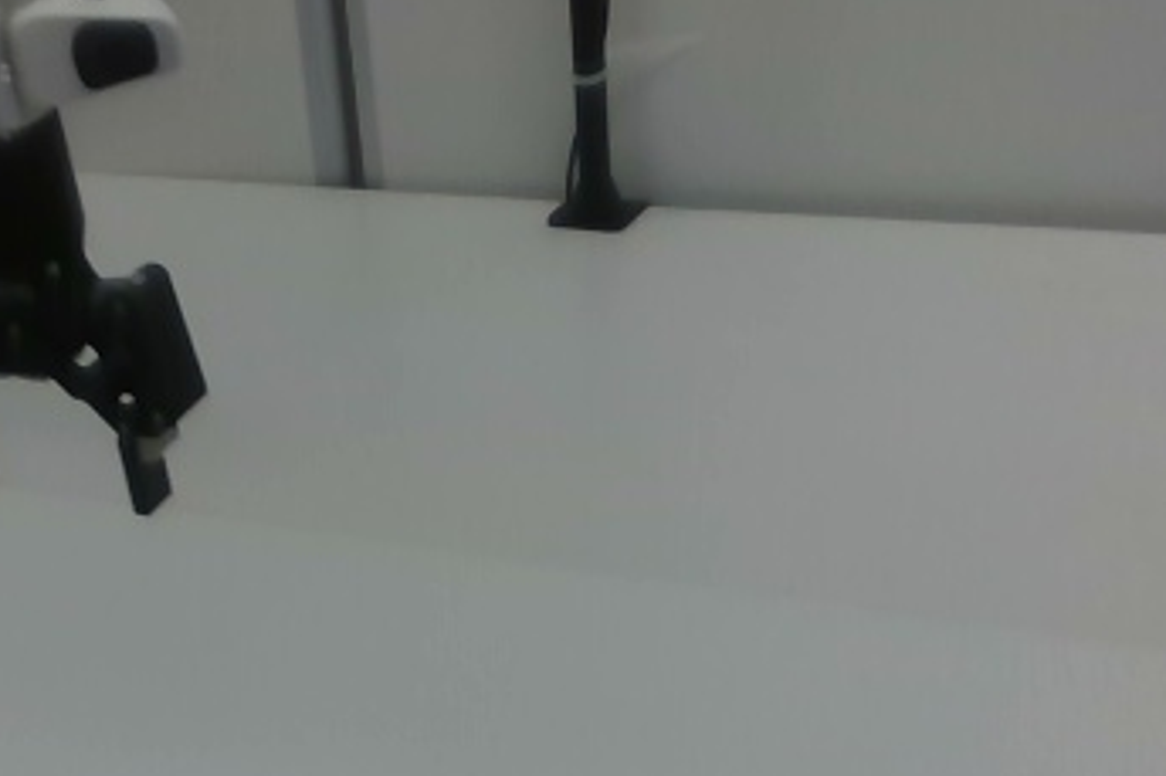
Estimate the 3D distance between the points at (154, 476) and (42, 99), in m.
0.16
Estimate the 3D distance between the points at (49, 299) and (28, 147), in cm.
6.2
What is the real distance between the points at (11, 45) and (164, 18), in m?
0.06
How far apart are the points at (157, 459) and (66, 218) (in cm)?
10.3
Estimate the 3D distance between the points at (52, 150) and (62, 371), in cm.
8.6
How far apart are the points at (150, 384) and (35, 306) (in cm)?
5.6
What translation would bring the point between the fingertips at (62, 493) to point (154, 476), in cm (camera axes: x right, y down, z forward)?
4.2, -0.4, -4.0
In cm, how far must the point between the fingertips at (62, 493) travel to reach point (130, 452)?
5.9
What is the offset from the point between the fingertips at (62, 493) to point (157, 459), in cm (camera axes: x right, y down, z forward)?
4.3, -1.1, -4.3
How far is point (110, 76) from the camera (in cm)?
76.3
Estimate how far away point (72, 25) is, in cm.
74.9
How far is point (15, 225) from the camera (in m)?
0.77
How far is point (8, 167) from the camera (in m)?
0.76
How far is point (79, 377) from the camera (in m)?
0.81
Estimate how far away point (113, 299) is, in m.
0.79
